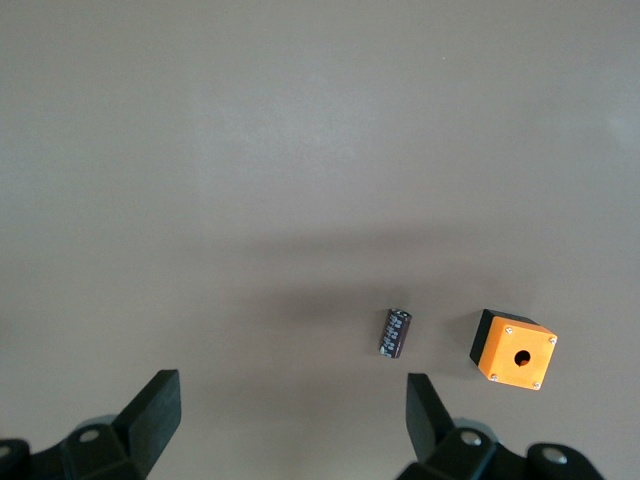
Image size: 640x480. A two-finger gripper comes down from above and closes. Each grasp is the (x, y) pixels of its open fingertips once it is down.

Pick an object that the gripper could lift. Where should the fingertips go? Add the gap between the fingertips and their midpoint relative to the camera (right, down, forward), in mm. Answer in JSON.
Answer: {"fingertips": [[377, 326], [410, 335]], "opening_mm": 49, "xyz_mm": [100, 126, 543]}

